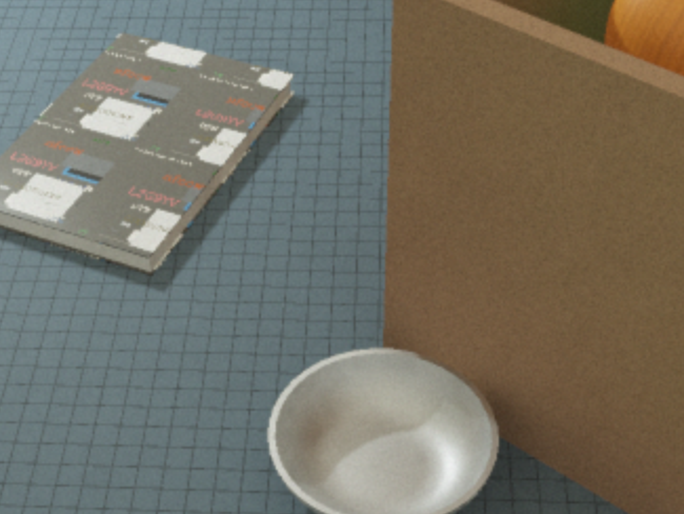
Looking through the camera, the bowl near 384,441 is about sixty-two centimetres away.
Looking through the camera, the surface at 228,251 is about seventy-two centimetres away.
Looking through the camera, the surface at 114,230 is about seventy-two centimetres away.
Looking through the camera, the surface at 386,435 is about sixty-two centimetres away.
